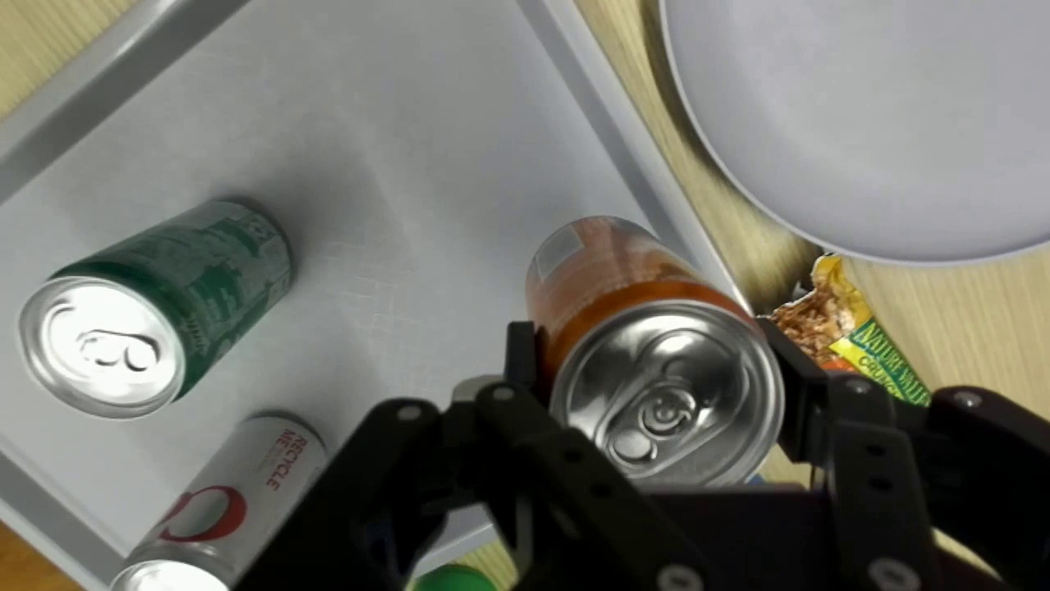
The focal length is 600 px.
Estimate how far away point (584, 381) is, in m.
0.139
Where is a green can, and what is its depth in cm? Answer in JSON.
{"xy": [143, 310], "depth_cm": 19.4}
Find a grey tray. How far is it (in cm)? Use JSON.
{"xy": [424, 125], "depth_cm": 27.2}
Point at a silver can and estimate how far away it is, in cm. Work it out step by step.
Pixel: (668, 387)
Endpoints: (598, 325), (763, 460)
Apparent span = √((763 − 598)² + (460 − 325)²) = 213 px
True span ≈ 5.1 cm
Depth = focal length × true span / apparent span = 600 × 5.1 / 213 = 14.4 cm
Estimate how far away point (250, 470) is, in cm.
28.3
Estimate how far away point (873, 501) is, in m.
0.080
